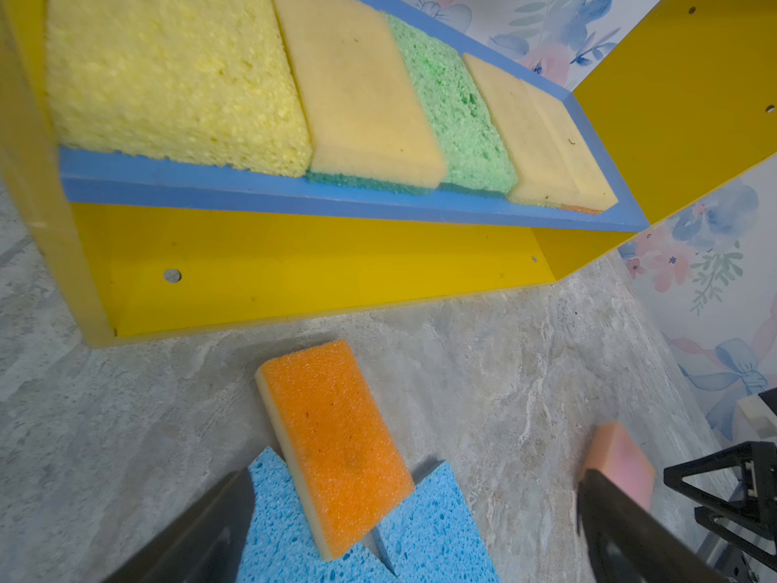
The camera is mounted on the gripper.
- How far should the jaws open to grab the orange sponge near (346, 465)? Answer in a sentence.
- Side to side, the width of the orange sponge near (346, 465) is about 69 mm.
- Depth-wise, which is further back, the small pale sponge near (373, 138) or the yellow sponge near (558, 169)? Answer in a sentence.
- Of the two, the small pale sponge near (373, 138) and the yellow sponge near (558, 169), the farther is the yellow sponge.
- Along the viewing direction, how far away is the orange sponge near (346, 465)? Answer in a sentence.
- Looking through the camera, the orange sponge near (346, 465) is about 218 mm away.
